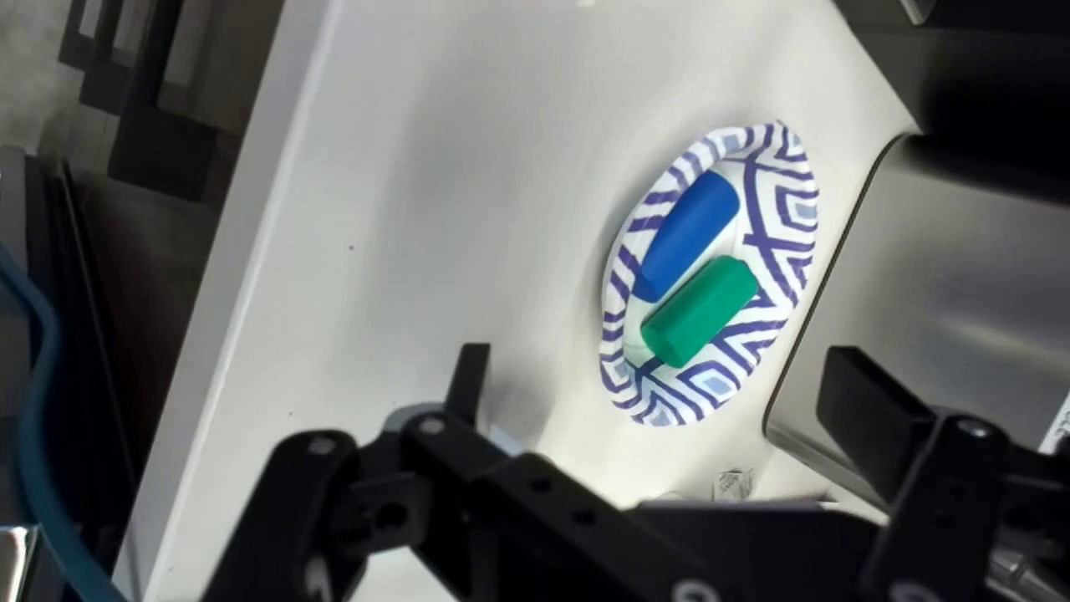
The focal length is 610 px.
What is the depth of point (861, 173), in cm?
40.7
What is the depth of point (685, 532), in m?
0.09
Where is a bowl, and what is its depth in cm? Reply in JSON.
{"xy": [710, 385], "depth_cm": 35.6}
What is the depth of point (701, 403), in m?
0.35
